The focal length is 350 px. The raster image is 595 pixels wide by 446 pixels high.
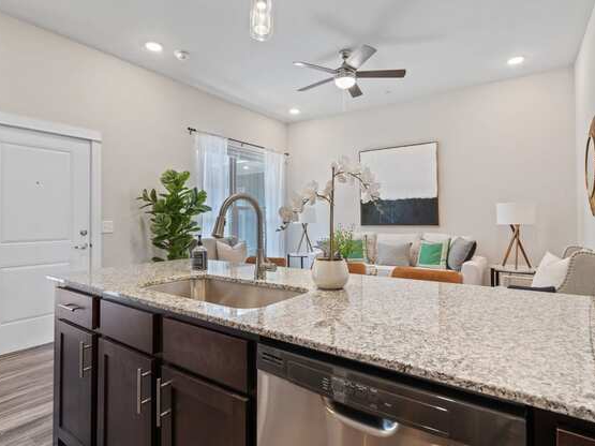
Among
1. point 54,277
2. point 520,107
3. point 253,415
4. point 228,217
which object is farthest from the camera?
point 228,217

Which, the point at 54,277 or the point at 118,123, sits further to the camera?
the point at 118,123

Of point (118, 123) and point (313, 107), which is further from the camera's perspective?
point (313, 107)

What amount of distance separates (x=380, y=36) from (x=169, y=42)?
6.86 feet

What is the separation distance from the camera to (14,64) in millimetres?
3037

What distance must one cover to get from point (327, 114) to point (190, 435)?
5380mm

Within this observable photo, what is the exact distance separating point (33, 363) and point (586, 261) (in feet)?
14.2

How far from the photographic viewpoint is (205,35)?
3365mm

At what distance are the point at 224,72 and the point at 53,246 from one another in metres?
2.66

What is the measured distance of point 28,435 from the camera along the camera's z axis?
6.30 feet

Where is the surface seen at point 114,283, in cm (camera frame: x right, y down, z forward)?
(-80, 26, 151)

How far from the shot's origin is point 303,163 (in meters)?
6.16

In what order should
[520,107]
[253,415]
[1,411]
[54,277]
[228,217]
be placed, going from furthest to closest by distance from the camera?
[228,217] → [520,107] → [1,411] → [54,277] → [253,415]

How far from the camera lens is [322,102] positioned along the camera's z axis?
5213mm

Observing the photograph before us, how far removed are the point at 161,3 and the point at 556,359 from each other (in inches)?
136

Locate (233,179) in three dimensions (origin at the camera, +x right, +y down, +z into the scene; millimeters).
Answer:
(-982, -664, 5278)

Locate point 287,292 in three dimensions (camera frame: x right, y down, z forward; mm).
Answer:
(-41, 295, 1476)

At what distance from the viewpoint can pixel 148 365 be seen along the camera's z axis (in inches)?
47.3

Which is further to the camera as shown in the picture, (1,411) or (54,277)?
(1,411)

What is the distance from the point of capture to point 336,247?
57.5 inches

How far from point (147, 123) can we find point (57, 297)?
2880 mm

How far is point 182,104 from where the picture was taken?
4472 mm

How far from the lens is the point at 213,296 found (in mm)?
1780
